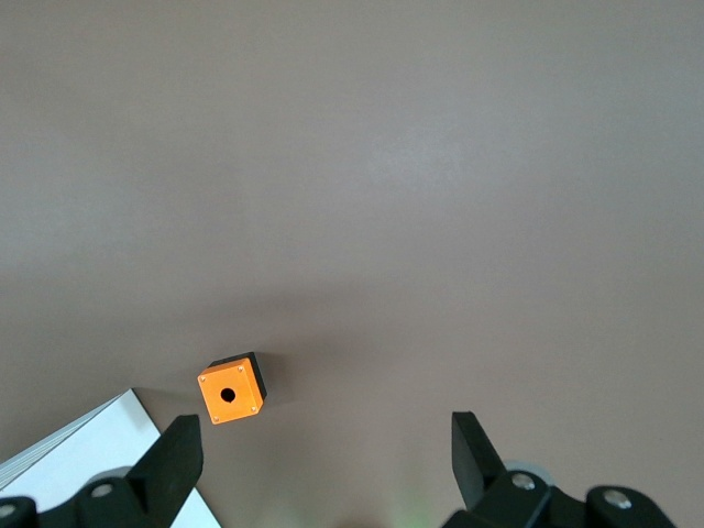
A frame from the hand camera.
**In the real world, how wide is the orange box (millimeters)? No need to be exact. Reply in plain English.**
89 mm

